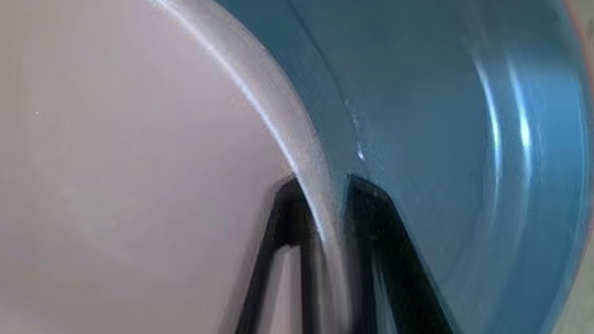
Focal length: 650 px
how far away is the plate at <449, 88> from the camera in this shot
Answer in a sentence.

Looking through the camera, the plate at <449, 88> is about 17.8 centimeters away.

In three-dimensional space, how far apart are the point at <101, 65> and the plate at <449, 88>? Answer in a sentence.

A straight line from the point at <101, 65> to the plate at <449, 88> would be 9.1 centimeters long.

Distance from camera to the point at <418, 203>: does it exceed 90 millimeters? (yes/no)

Yes

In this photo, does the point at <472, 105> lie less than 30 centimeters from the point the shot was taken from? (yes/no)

Yes

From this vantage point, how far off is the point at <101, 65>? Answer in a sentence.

In this image, the depth of the point at <101, 65> is roughly 16.4 centimeters.

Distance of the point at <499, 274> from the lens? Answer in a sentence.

The z-distance from the camera to the point at <499, 274> is 20.0 centimeters.

